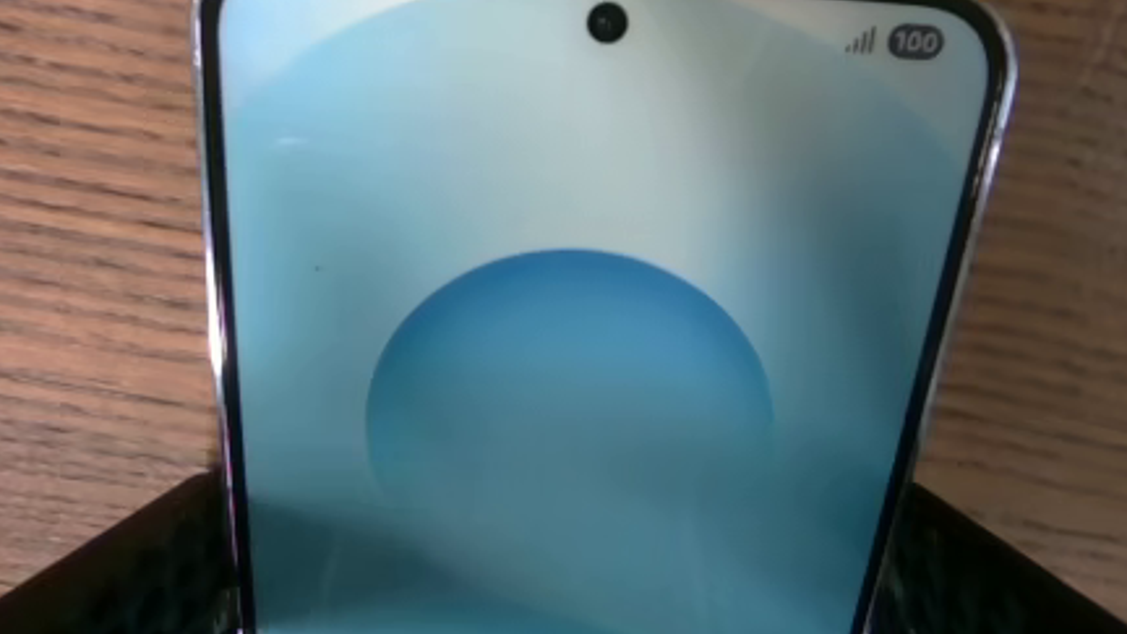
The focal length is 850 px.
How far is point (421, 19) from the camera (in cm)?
7.0
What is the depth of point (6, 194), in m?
0.08
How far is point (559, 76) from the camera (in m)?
0.07
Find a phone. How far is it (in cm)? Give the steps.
Position in the image: (598, 173)
Opposite edges: (210, 310), (948, 310)
Apparent size = 948 - 210 = 738 px
True size: about 6.9 cm
Depth = focal length * true size / apparent size = 850 * 6.9 / 738 = 7.9 cm
